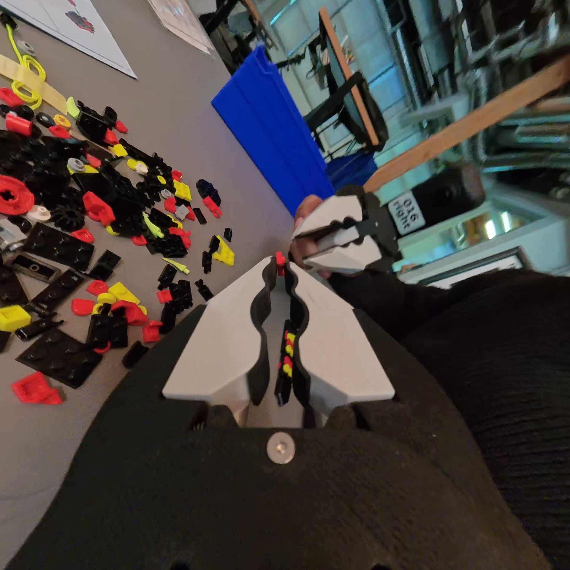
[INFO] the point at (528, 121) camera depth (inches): 88
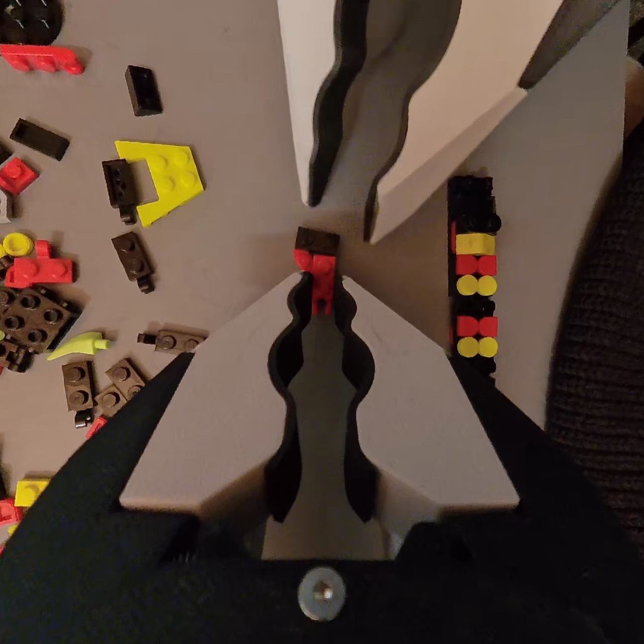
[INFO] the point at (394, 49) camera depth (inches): 6
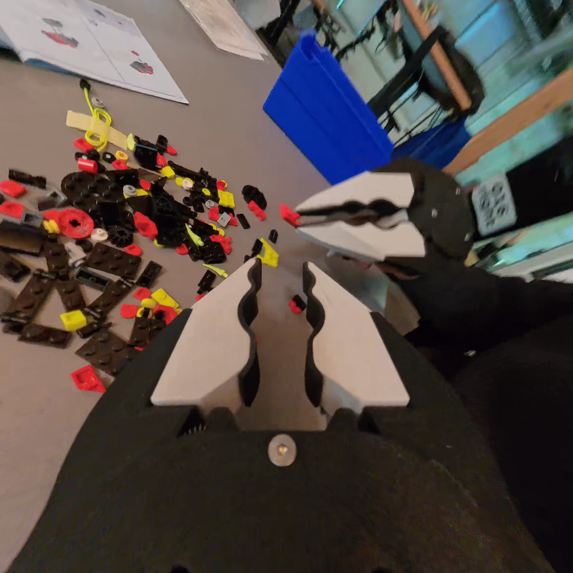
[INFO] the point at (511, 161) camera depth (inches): 167
